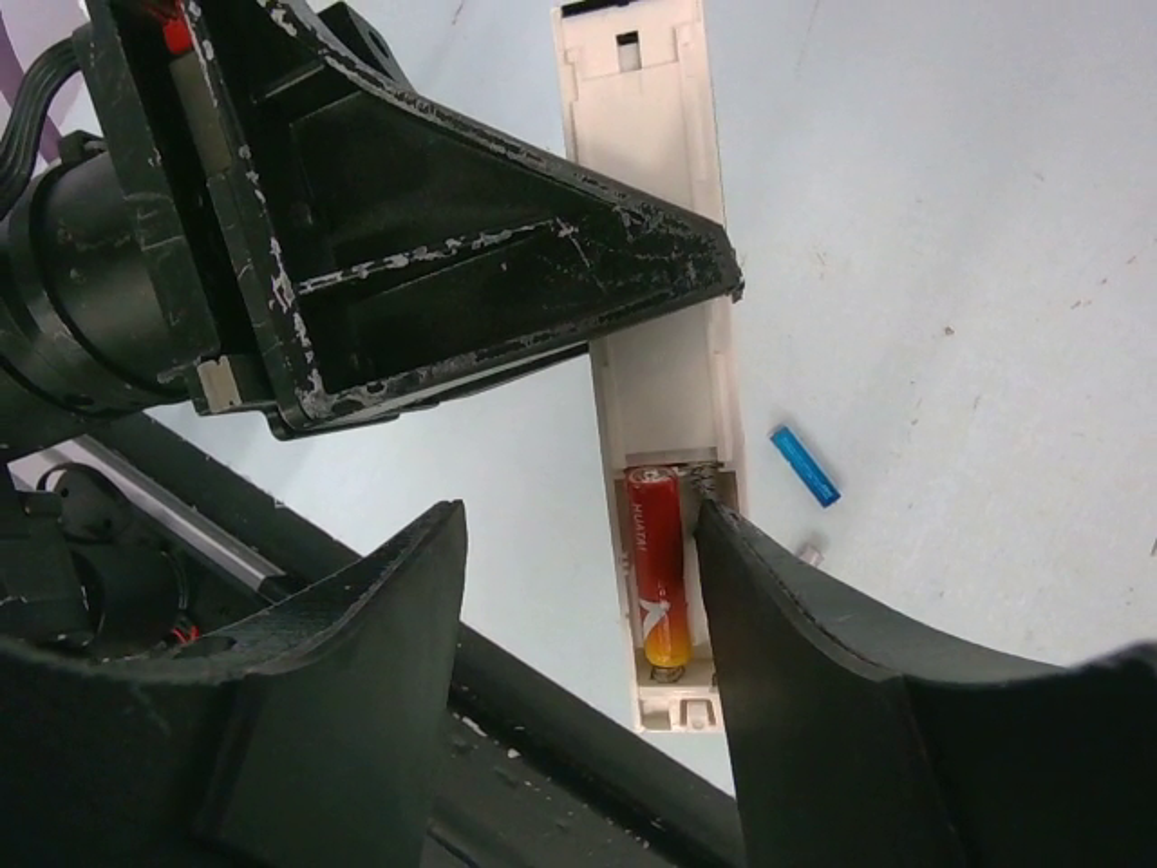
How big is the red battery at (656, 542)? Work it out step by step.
Physical size ≈ 4.4 cm
Endpoints: (651, 467), (666, 669)
Apparent size = √((666 - 651)² + (669 - 467)²) = 203 px
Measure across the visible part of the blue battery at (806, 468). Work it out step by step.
Physical size ≈ 4.2 cm
Endpoints: (778, 431), (832, 501)
Apparent size = √((832 - 778)² + (501 - 431)²) = 88 px
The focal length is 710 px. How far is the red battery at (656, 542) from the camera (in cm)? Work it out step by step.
Depth = focal length × physical size / apparent size = 710 × 4.4 / 203 = 15.4 cm
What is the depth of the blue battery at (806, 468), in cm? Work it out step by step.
Depth = focal length × physical size / apparent size = 710 × 4.2 / 88 = 33.9 cm
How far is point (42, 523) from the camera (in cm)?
32.7
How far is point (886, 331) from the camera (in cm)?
34.6
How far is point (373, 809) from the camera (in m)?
0.089
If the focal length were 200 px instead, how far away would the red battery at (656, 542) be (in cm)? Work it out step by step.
Depth = focal length × physical size / apparent size = 200 × 4.4 / 203 = 4.3 cm
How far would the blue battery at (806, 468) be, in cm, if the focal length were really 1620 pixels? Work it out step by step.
Depth = focal length × physical size / apparent size = 1620 × 4.2 / 88 = 77.3 cm
